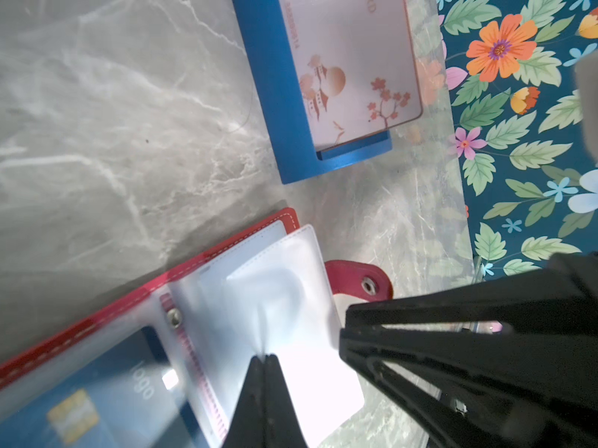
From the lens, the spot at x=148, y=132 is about 9 cm away.
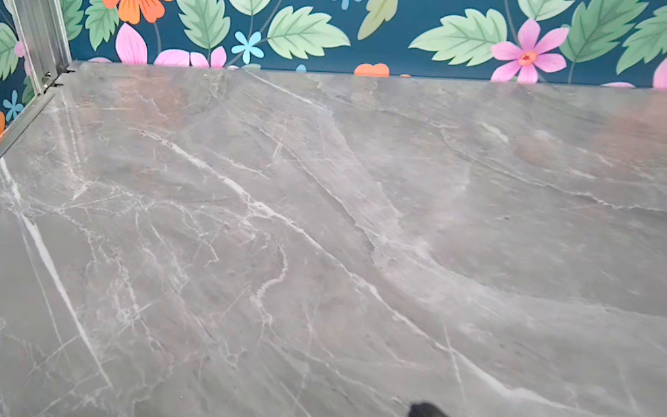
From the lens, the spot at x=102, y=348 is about 20 cm away.
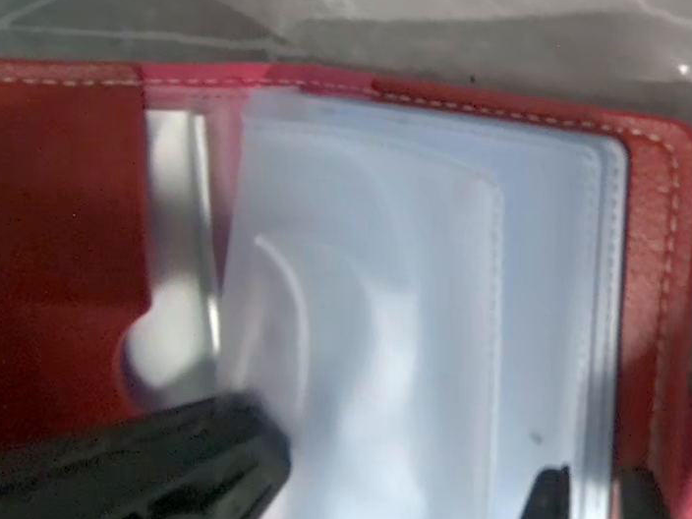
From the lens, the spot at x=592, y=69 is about 9 cm away.
